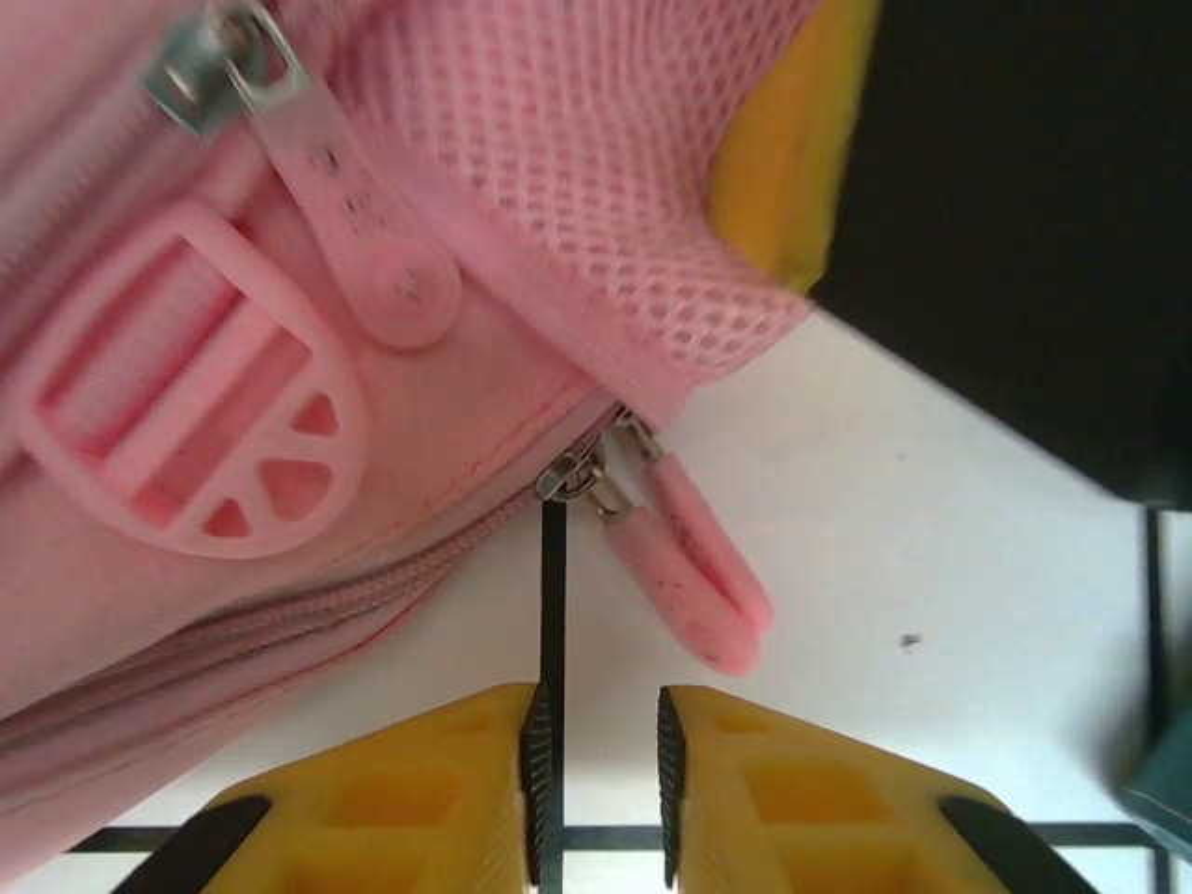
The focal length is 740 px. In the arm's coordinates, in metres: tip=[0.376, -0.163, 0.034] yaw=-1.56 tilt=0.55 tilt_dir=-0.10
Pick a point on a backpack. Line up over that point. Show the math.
Backpack: at (349, 261)
Spot straight below the gripper: (592, 679)
Gap right in the image ~ -0.030 m
Gap up in the image ~ 0.054 m
Image right, in the arm's axes = (cos(yaw), sin(yaw)) = (cos(-1.56), sin(-1.56)) = (0.011, -1.000)
Image up, in the arm's axes = (-sin(yaw), cos(yaw)) = (1.000, 0.011)
Move = gap right * image right + gap up * image up = -0.030 * (0.011, -1.000) + 0.054 * (1.000, 0.011) = (0.054, 0.031) m
Target = tip + move = (0.376, -0.163) + (0.054, 0.031) = (0.430, -0.132) m
Distance to move = sqrt(0.054**2 + 0.031**2) = 0.062 m
Lined up before moving (within 0.02 m)? 0.062 >= 0.02, so no
